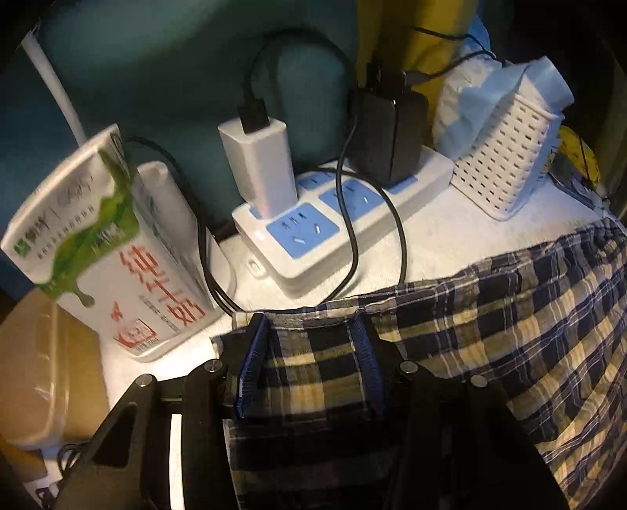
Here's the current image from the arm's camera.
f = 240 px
Along the viewing direction, how far away is the spot at pixel 110,250? I need it in inches. -> 2.7
Compute the depth of the spot at pixel 336,80 in camera coordinates. I need it in inches. -> 4.1
depth of the spot at pixel 392,73
I need it in inches. -> 4.1
please estimate depth for the spot at pixel 341,238
I need it in inches. -> 5.2
When you look at this picture and think about how far things are from the camera, which would you say is nearer, the spot at pixel 451,113 or the spot at pixel 228,111? -> spot at pixel 228,111
How distant is the spot at pixel 336,80 from the spot at pixel 228,111? I need it in inches. -> 2.4
